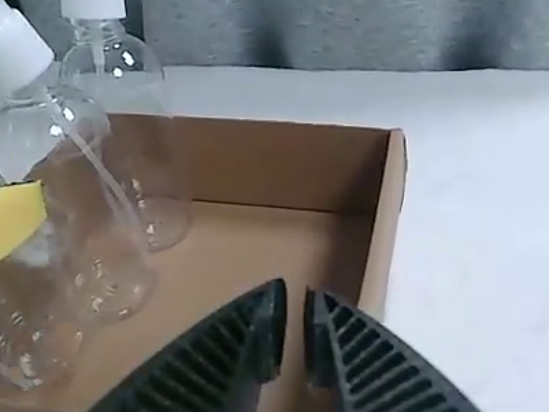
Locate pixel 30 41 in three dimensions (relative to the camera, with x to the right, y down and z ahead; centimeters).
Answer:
(-8.5, -5.8, 23.0)

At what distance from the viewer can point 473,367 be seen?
256 millimetres

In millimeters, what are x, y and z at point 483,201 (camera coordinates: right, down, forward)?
(122, -3, 351)

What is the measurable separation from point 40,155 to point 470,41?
348mm

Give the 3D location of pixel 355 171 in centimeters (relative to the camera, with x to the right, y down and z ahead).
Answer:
(4.2, -1.8, 32.2)

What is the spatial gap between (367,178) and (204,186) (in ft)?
0.31

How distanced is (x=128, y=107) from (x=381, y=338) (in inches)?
8.21

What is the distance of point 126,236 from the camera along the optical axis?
0.29 metres

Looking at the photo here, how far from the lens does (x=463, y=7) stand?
1.489 ft

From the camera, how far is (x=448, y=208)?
1.142 feet

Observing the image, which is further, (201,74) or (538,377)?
(201,74)

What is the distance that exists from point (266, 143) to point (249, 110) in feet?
0.48

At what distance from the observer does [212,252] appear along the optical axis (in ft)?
1.07

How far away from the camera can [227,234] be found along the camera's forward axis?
13.28 inches

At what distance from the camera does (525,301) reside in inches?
11.27

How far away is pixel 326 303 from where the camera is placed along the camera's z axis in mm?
133

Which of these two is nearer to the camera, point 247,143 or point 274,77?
point 247,143

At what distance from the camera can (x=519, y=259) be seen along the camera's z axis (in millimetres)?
310

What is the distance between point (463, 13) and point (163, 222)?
283mm

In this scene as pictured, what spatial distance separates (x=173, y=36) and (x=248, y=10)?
0.07m

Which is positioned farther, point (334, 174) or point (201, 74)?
point (201, 74)
